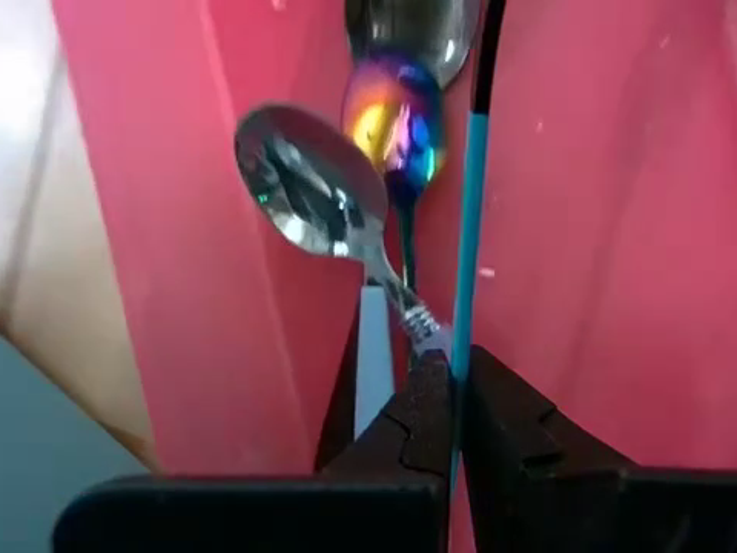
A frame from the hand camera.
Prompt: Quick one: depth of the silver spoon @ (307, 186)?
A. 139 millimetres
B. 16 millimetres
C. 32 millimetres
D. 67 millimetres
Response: A

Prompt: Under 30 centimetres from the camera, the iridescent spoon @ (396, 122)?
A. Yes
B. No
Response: A

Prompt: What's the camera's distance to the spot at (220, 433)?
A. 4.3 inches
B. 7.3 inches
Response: B

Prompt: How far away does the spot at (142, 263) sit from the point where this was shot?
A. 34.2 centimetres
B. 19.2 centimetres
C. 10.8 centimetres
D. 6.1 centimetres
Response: B

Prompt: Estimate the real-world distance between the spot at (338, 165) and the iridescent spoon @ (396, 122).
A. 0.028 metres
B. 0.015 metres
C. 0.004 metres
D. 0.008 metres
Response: A

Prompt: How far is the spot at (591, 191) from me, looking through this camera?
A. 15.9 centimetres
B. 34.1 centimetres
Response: A

